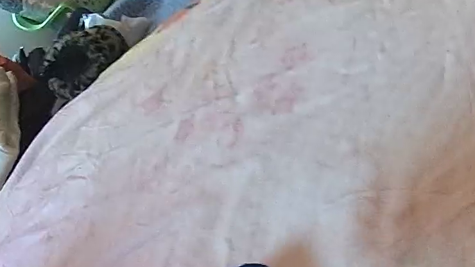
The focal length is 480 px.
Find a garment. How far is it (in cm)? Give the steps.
Pixel: (79, 55)
Edge pixels: (48, 86), (111, 27)
Size in pixels = √((111 - 48)² + (86 - 27)²) = 86 px
True size ≈ 13.9 cm
Depth = focal length × true size / size in pixels = 480 × 13.9 / 86 = 77.6 cm
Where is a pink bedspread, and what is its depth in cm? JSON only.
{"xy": [432, 113], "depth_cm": 18.3}
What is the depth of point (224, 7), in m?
0.43
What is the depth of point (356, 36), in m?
0.25
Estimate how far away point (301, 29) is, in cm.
30.3
